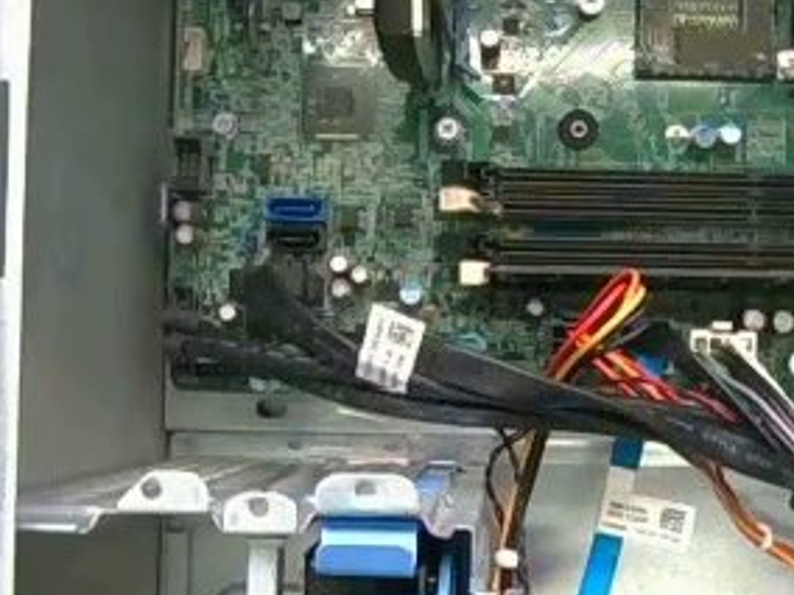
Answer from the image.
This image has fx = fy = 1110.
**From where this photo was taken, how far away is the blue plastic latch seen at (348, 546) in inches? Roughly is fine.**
7 inches

